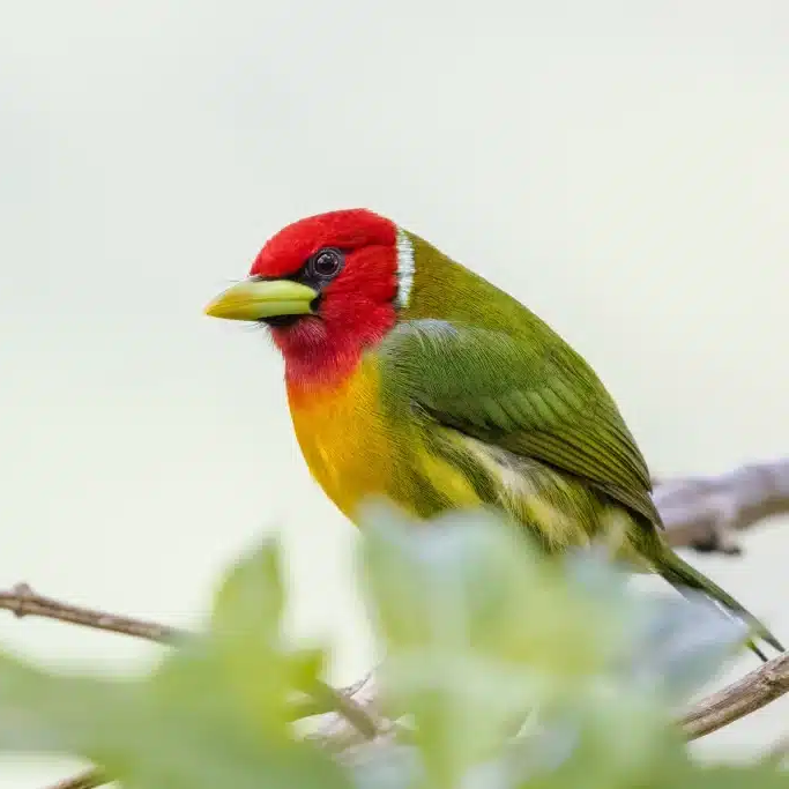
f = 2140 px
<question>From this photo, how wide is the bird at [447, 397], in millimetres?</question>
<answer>57 millimetres</answer>
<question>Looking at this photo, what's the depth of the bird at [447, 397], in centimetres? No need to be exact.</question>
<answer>44 centimetres</answer>
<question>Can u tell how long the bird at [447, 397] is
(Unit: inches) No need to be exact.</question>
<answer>5 inches</answer>
